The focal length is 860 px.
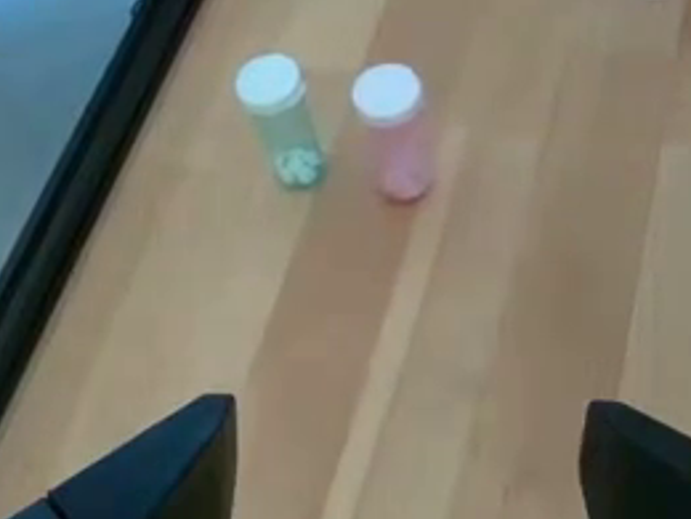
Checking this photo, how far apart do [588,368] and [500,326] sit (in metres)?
0.038

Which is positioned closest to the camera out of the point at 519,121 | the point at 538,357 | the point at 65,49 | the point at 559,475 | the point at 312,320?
the point at 559,475

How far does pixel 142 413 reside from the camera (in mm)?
353

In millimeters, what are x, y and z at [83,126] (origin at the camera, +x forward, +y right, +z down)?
(412, -125, -63)

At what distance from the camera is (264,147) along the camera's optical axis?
37.2 cm

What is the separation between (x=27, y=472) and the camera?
13.72 inches

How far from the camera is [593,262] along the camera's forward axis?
13.76 inches

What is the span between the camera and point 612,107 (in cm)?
38.5

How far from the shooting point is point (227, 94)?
432 millimetres

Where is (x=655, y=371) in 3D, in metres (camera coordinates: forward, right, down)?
(0.322, 0.116, 0.042)

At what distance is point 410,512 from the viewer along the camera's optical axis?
0.313m

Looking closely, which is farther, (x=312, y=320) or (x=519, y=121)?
(x=519, y=121)

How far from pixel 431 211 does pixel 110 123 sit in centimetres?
16.3

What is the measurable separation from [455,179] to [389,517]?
15.0cm

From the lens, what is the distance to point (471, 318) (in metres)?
0.347

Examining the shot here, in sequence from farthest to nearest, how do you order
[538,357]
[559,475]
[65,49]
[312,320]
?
1. [65,49]
2. [312,320]
3. [538,357]
4. [559,475]

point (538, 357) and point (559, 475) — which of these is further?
point (538, 357)

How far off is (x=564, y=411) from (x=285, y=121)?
158 millimetres

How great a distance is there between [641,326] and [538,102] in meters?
0.118

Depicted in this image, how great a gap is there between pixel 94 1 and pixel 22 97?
10.39 inches

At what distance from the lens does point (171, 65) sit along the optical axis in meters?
0.449

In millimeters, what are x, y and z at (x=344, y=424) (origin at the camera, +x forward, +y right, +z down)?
(334, -1, 64)
